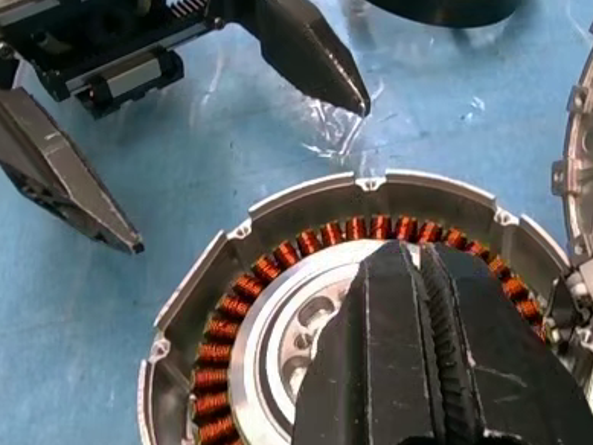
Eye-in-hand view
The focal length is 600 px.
How much distance lies between the spot at (16, 386) and the housing seen at (246, 372), point to point, in inches? Answer in JSON.
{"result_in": 3.4}

Check whether the distance from the camera to the spot at (526, 329) exceeds 6.8 in. Answer in JSON.
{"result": false}

Is the spot at (429, 163) more in the foreground than the housing seen at (246, 372)? Answer in JSON.
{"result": false}

For this image, determine the depth of the spot at (212, 272). [inches] Answer in JSON.
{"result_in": 5.9}

Find which of the spot at (16, 386) and the spot at (490, 281) lies farther from the camera. Answer in JSON.
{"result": "spot at (16, 386)"}

Measure the spot at (93, 200) to the spot at (444, 314), straight line. [inches] Answer in JSON.
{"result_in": 4.4}

Depth ordering question: the spot at (93, 200) in front of the spot at (444, 314) relative to the camera? Answer in JSON.
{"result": false}

